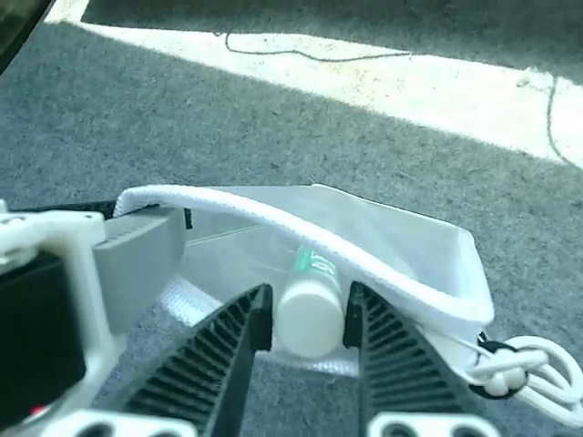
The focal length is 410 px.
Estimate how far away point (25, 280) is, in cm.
8.2
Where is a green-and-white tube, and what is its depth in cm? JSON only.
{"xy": [309, 320], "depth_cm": 12.2}
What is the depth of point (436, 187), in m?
0.319
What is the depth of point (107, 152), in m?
0.434
